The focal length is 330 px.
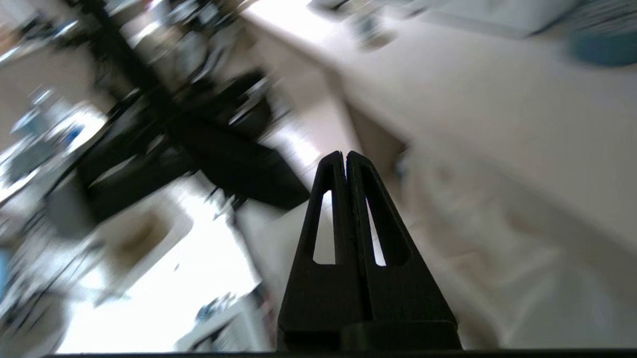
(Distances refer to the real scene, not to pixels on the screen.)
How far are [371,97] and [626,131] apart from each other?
461mm

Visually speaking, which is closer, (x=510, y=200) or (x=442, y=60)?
(x=510, y=200)

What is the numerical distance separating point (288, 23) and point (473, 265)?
1031 millimetres

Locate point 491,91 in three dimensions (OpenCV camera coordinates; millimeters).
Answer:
(283, -143, 544)

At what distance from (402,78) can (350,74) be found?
0.163 meters

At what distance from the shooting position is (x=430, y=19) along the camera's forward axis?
0.811 metres

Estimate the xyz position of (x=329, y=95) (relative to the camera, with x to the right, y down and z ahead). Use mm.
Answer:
(34, -266, 1055)

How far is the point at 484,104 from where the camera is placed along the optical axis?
1.732ft

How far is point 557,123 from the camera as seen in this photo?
44.8cm

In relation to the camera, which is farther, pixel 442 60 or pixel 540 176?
pixel 442 60

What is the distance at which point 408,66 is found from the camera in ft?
2.295

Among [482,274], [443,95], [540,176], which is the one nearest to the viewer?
[540,176]

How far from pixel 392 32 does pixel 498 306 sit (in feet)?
2.352

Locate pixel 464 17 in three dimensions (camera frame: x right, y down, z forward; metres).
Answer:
(0.313, -0.348, 0.714)

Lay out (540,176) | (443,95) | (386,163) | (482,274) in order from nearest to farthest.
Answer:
(540,176)
(443,95)
(482,274)
(386,163)

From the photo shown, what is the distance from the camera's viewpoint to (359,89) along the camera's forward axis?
0.809 m

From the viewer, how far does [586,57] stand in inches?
19.91

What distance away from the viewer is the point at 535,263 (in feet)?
2.256

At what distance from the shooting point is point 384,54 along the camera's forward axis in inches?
30.83

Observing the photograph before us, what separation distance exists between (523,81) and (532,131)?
12.2cm

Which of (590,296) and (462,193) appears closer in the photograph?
(590,296)

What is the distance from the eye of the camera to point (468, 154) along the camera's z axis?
1.686ft

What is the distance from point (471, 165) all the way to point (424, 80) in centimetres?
20.8
